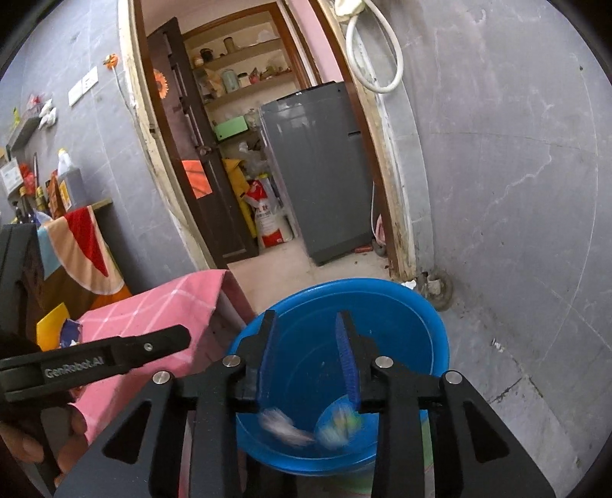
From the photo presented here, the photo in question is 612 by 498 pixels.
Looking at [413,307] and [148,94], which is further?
[148,94]

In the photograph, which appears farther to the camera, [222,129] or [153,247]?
[222,129]

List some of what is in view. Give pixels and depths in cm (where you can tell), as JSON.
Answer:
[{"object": "blue plastic basin", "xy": [386, 326], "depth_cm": 32.1}, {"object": "grey tiled wall", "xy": [516, 192]}, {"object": "white sack", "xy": [270, 226], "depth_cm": 164.4}, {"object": "white-and-red wrapper", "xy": [283, 423]}, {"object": "grey washing machine", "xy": [318, 172], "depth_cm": 104.7}, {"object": "green wrapper", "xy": [339, 420]}]

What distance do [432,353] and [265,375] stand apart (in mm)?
189

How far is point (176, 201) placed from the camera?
2.206 feet

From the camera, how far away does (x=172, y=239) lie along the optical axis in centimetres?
71.2

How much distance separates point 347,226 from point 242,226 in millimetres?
761

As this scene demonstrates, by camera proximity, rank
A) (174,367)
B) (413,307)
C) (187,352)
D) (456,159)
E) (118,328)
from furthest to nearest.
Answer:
(456,159), (118,328), (413,307), (187,352), (174,367)

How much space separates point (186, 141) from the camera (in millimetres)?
1274

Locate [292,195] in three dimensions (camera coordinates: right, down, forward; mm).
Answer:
(-50, -280, 1069)

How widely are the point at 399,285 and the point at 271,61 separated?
2.12m

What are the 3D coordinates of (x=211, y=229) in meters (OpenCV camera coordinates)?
(-0.633, -0.178, 1.531)

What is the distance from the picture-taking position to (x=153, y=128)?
1.889ft

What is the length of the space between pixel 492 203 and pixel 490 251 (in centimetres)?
13.6

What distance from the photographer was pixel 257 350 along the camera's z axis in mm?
86

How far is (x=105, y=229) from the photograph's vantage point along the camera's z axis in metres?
0.64

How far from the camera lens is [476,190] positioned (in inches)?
18.73

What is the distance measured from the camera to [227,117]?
5.397ft
